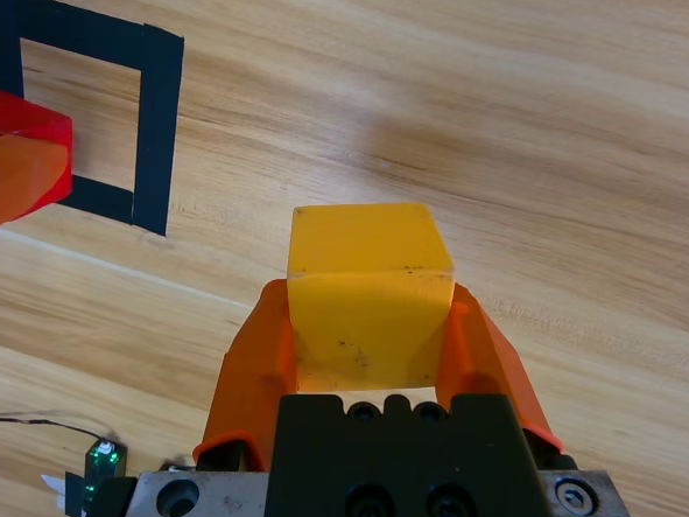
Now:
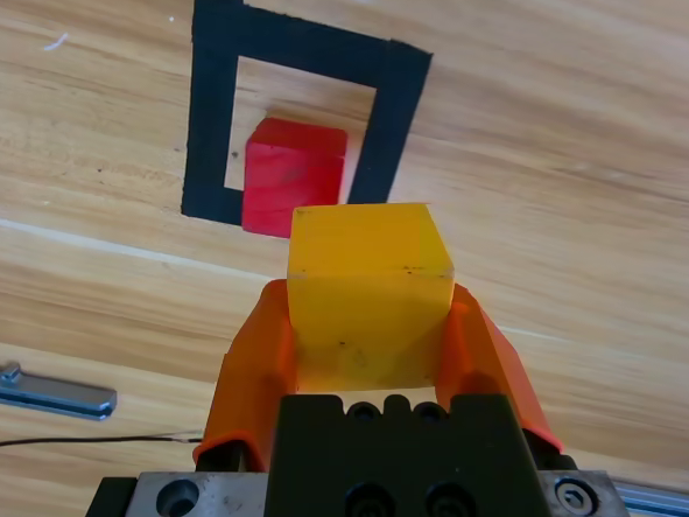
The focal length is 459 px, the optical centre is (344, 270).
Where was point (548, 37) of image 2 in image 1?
[286, 22]
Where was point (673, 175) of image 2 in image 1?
[444, 167]
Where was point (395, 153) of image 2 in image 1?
[169, 134]
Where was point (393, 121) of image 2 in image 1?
[161, 103]
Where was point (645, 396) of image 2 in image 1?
hidden
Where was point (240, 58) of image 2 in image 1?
[22, 40]
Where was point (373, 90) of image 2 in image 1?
[138, 72]
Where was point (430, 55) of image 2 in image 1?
[182, 39]
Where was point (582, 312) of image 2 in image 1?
hidden
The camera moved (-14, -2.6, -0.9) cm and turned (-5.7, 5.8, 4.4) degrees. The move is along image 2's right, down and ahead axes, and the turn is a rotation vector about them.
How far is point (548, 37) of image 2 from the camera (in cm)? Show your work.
Match in image 1: (286, 22)
Lens distortion: small
Without the rotation = (286, 22) rotated by (5.7, -5.8, -4.4) degrees = (210, -39)
Shift in x = 210 − 548 = -338 px
Pixels from centre = 210 − 344 = -134 px
Depth = (focal length × move right − pixels from centre × move ahead) / shift = (459 × (-14) − (-134) × (-0.9)) / (-338) = (-6426 − 120.6) / (-338) = -6546.6 / (-338) = 19.4 cm
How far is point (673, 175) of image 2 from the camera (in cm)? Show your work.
Match in image 1: (444, 167)
Lens distortion: small
Without the rotation = (444, 167) rotated by (5.7, -5.8, -4.4) degrees = (388, 114)
Shift in x = 388 − 673 = -285 px
Pixels from centre = 388 − 344 = 44 px
Depth = (focal length × move right − pixels from centre × move ahead) / shift = (459 × (-14) − 44 × (-0.9)) / (-285) = (-6426 − (-39.6)) / (-285) = -6386.4 / (-285) = 22.4 cm
